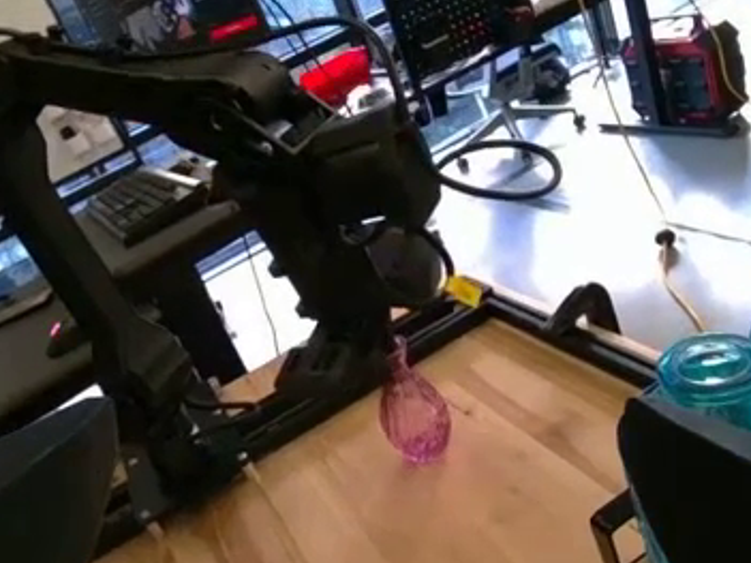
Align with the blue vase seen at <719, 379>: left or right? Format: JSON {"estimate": "right"}
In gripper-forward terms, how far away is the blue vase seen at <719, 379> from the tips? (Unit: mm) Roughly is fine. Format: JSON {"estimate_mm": 83}
